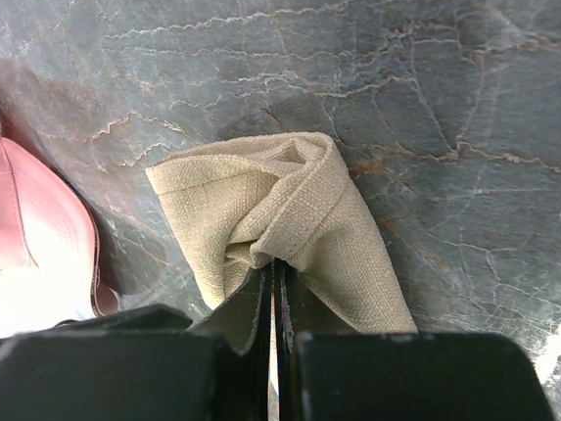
the spot at 88,107 camera range - 0.213m.
the spot at 447,221 distance from viewpoint - 0.104m.
the spot at 447,221 / the spot at 103,264 distance - 0.356m.
viewer distance to the spot at 120,134 - 0.204m.
measured depth of the spot at 10,192 - 0.314m.
the spot at 486,65 vs the spot at 103,264 closest - The spot at 486,65.
3D distance between the spot at 10,192 and the spot at 120,134 - 0.179m.
